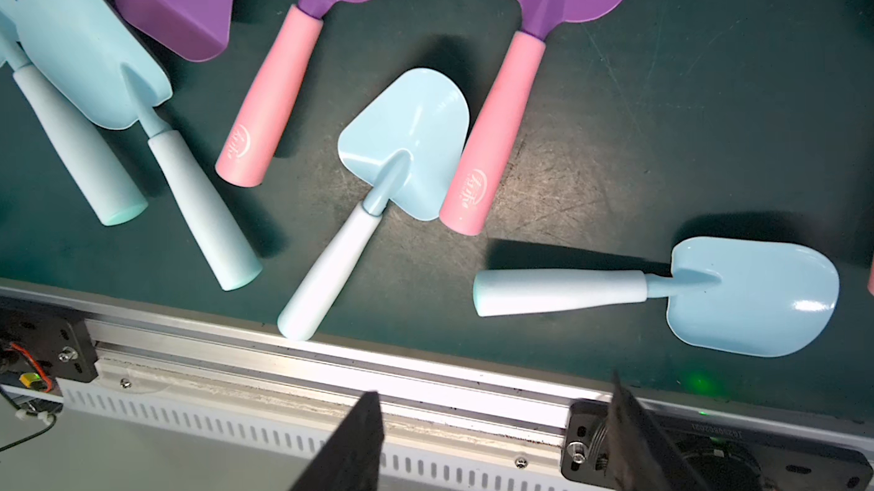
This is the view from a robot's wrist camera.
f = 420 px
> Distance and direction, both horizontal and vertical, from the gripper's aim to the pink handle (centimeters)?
right: 0.2 cm; up: 1.6 cm
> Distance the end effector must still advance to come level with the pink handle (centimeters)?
14.2 cm
